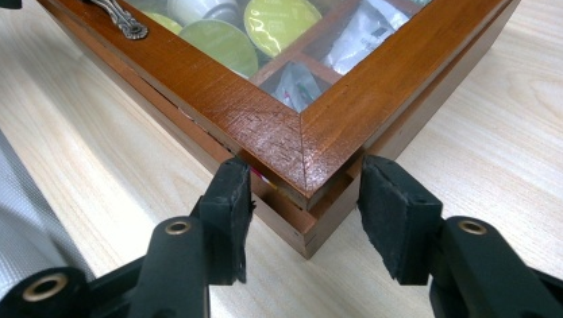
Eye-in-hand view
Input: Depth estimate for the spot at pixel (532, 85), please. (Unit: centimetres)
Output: 18.4 cm
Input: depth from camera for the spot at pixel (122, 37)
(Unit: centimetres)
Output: 13.8 cm
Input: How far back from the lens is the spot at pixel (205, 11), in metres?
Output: 0.179 m
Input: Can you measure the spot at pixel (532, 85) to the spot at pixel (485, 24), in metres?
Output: 0.087 m
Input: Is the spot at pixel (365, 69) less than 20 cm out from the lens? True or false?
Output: true
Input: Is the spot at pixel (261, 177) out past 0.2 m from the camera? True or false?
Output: false
